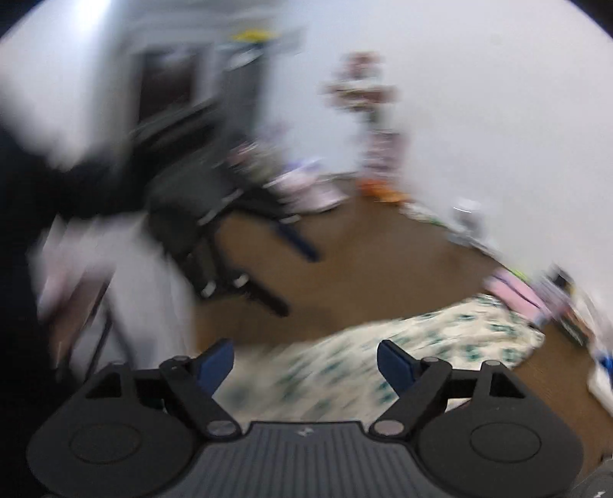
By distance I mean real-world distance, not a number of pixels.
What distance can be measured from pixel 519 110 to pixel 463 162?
0.28m

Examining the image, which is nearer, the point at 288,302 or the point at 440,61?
the point at 288,302

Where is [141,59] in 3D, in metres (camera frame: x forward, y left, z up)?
(2.449, 2.197, 2.874)

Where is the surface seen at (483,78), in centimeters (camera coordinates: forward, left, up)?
(59.4, -54.8, 61.5)

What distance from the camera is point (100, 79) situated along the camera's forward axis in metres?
2.15

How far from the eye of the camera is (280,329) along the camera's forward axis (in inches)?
13.34

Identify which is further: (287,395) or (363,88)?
(363,88)

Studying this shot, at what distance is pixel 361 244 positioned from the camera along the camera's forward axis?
566mm

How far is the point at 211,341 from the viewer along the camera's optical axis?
0.993 ft

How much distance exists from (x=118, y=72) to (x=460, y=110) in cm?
393.8

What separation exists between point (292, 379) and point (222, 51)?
11.987 ft

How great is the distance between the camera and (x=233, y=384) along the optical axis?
26.0cm

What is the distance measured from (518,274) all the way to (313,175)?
2.030 feet

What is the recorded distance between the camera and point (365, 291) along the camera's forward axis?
1.415ft

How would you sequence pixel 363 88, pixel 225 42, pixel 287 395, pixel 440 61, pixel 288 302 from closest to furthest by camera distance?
pixel 287 395 → pixel 288 302 → pixel 440 61 → pixel 363 88 → pixel 225 42

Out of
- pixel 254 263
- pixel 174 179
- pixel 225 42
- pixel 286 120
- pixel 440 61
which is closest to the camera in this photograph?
pixel 174 179

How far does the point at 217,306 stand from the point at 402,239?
45.5 cm

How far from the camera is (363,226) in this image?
0.65 m

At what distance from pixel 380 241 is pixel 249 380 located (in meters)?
0.43

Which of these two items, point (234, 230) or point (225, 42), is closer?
point (234, 230)

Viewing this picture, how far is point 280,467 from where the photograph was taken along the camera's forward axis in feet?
0.14

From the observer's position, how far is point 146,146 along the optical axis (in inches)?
7.17

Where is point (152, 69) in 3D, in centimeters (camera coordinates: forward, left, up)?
(262.5, 205.8, 275.5)
